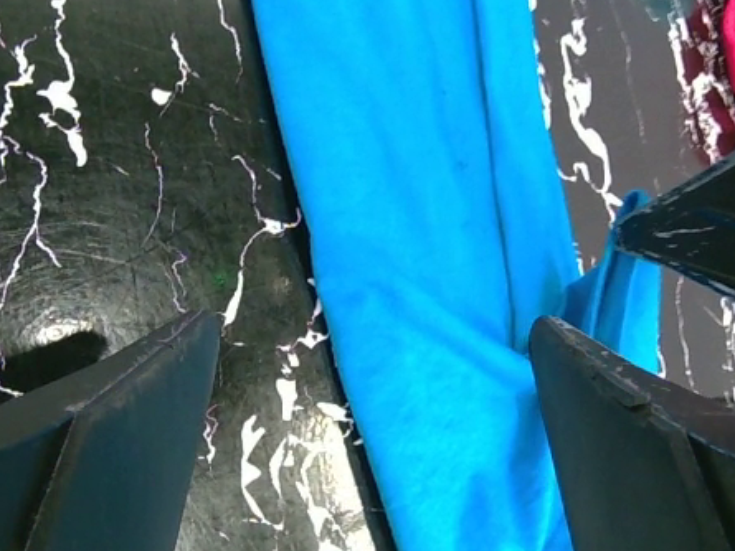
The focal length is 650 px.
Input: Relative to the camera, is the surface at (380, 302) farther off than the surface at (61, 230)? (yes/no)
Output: Yes.
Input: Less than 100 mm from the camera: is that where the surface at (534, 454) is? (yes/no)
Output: No.
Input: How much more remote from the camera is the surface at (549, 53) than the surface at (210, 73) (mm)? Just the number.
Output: 110
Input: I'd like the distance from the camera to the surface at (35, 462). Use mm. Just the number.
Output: 73
